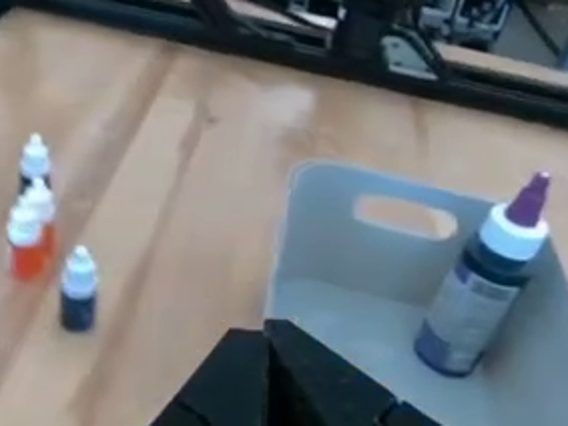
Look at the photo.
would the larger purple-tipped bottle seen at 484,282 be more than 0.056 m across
no
